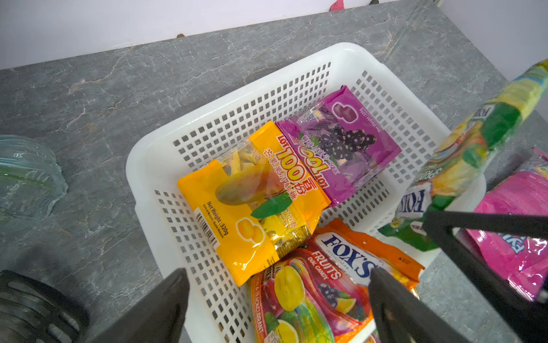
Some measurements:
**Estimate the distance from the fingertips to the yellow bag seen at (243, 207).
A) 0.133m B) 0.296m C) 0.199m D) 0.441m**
A)

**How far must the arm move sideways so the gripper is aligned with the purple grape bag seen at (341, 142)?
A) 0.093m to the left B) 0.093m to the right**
B)

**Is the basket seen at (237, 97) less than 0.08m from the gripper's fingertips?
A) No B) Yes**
A)

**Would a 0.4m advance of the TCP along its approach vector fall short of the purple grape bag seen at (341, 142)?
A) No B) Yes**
A)

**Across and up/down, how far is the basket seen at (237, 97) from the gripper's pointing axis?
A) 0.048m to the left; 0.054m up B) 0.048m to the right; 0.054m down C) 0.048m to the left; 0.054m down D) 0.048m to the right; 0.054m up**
A)

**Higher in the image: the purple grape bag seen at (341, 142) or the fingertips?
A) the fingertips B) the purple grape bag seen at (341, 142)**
B)

